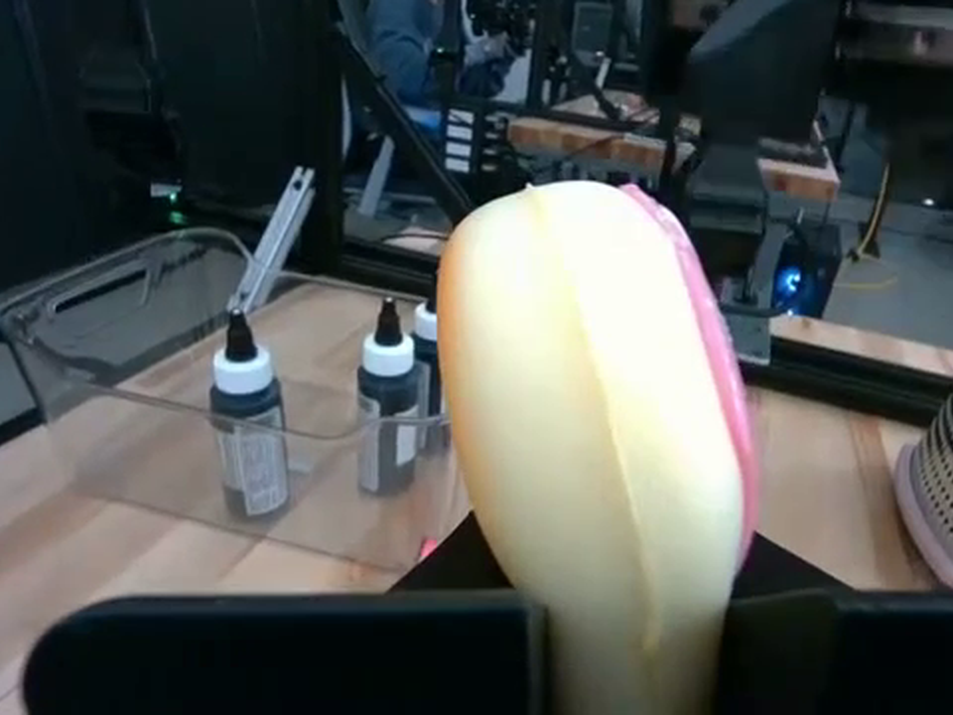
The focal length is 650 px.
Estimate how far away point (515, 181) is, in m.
1.73
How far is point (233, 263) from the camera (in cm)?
58.2
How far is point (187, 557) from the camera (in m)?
0.33
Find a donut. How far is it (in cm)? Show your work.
Location: (586, 356)
Edges: (465, 479), (748, 424)
Size in the image = sqrt((748 - 465)**2 + (479 - 424)**2) = 288 px
Physical size ~ 3.3 cm
Depth = focal length * physical size / size in the image = 650 * 3.3 / 288 = 7.4 cm
